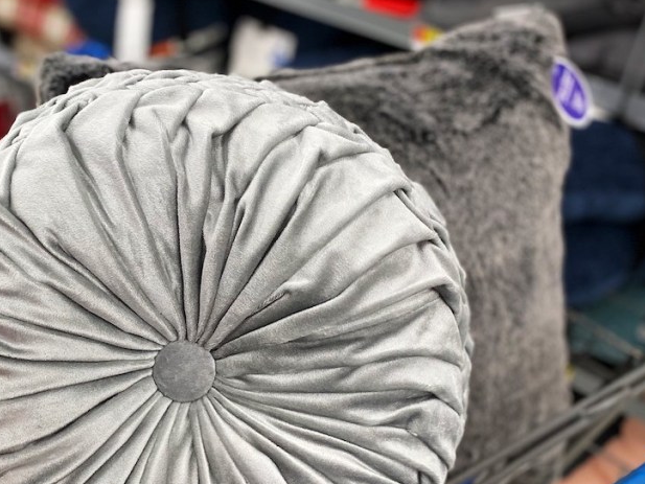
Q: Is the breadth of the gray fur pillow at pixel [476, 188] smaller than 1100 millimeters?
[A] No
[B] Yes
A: [B]
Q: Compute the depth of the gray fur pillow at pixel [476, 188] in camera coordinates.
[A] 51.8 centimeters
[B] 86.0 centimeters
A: [B]
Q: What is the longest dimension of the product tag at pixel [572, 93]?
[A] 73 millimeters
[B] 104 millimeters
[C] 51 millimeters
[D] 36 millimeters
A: [A]
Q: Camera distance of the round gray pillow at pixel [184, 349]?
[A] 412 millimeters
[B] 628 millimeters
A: [B]
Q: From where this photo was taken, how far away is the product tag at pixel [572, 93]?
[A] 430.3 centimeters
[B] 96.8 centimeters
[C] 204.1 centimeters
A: [B]
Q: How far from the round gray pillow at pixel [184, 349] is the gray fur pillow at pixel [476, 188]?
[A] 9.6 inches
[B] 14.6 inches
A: [B]
